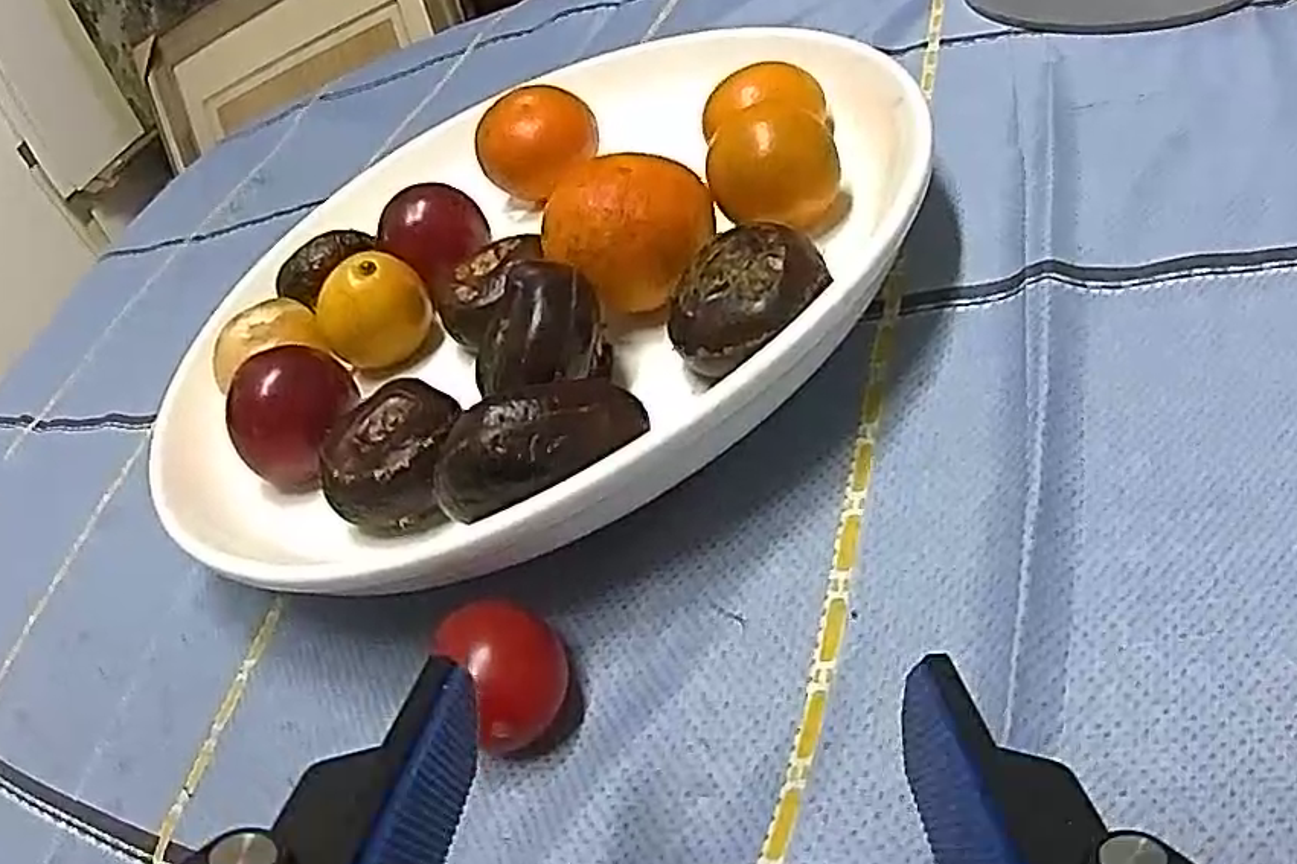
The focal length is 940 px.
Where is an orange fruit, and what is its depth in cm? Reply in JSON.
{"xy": [538, 131], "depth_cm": 31.3}
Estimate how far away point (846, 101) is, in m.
0.276
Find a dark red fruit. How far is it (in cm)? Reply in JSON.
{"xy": [285, 400], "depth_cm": 24.1}
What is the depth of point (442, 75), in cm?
55.2
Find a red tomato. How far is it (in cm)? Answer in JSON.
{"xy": [514, 654], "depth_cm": 17.2}
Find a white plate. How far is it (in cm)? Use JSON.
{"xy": [269, 538], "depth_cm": 24.1}
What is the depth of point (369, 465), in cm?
21.7
